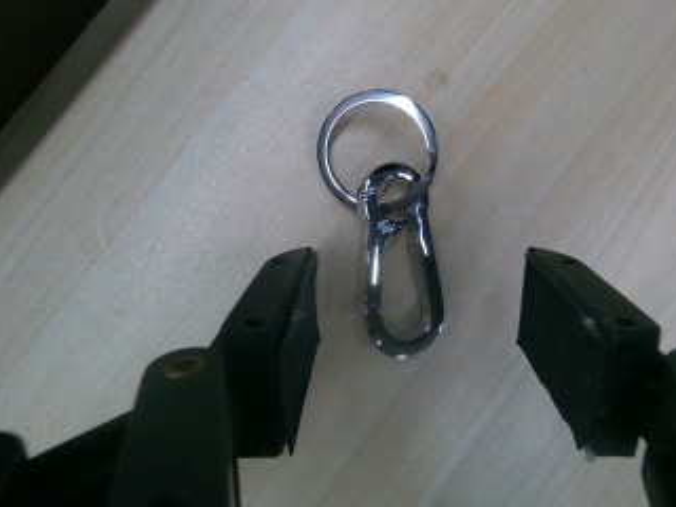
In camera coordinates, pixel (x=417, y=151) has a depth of 11.9 cm.
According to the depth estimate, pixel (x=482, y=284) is 12.2 cm from the camera.
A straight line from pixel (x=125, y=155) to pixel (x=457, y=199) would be 8.4 cm long.
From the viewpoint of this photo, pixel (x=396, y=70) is 11.8 cm away.
